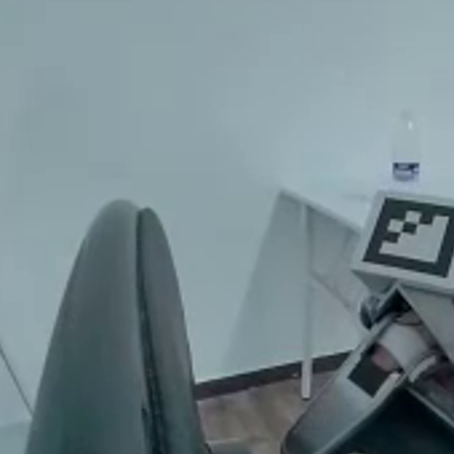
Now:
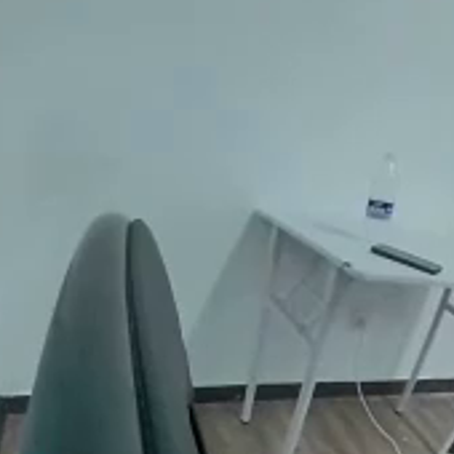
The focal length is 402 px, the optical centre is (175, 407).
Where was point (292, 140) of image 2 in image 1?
[305, 113]
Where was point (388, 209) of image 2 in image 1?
[414, 169]
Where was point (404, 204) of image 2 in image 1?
[429, 160]
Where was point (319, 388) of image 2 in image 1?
hidden
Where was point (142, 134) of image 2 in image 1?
[155, 136]
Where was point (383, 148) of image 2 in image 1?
[398, 104]
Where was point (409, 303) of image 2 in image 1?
hidden
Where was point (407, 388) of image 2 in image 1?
out of view
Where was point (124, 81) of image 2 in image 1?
[127, 87]
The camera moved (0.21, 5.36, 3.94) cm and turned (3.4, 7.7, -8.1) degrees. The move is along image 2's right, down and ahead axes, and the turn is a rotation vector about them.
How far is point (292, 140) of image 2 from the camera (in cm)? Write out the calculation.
Match in image 1: (305, 113)
Lens distortion: too large to triangulate
Depth ≈ 105.9 cm
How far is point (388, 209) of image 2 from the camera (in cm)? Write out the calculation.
Match in image 1: (414, 169)
Lens distortion: too large to triangulate
Depth ≈ 87.9 cm
